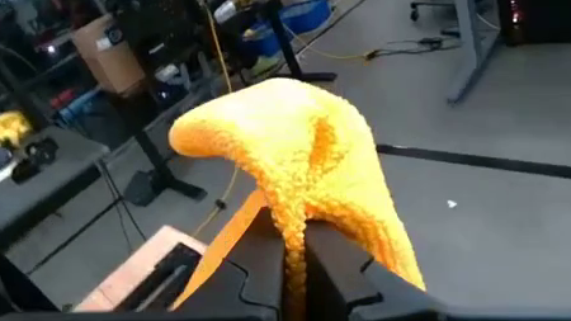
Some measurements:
Q1. I want to know how far point column 418, row 98 is from the camera. (in feet) No need to be exact.
A1. Roughly 8 feet.

Q2. Compare the depth of point column 336, row 130 and point column 19, row 136; which is closer to the camera?
A2. Point column 336, row 130.

Q3. how far away is point column 19, row 136 from point column 347, row 187
(in feet) No need to be exact.
A3. Roughly 4 feet.

Q4. How do point column 59, row 253 and point column 347, row 187 compare, which is closer to the camera?
A4. Point column 347, row 187.

Q5. Is point column 98, row 259 more in the foreground than point column 161, row 127? Yes or no?
A5. Yes.

Q6. Straight-line distance, point column 418, row 98 to point column 336, row 130 (feet)? No need to be exact.
A6. Roughly 8 feet.

